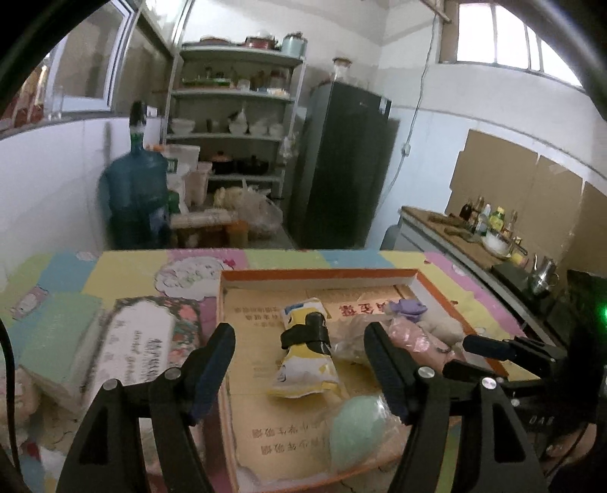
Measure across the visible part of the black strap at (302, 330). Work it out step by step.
Real size ≈ 3.9 cm
Edge pixels: (283, 332), (327, 328)
Apparent size = √((327 − 283)² + (332 − 328)²) = 44 px
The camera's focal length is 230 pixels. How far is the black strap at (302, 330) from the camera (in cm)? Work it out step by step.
Distance = focal length × real size / apparent size = 230 × 3.9 / 44 = 20.4 cm
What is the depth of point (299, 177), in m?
1.944
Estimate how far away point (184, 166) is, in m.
1.005
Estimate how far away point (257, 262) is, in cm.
34.3
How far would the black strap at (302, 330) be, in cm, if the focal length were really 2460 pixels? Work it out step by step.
Distance = focal length × real size / apparent size = 2460 × 3.9 / 44 = 218.0 cm
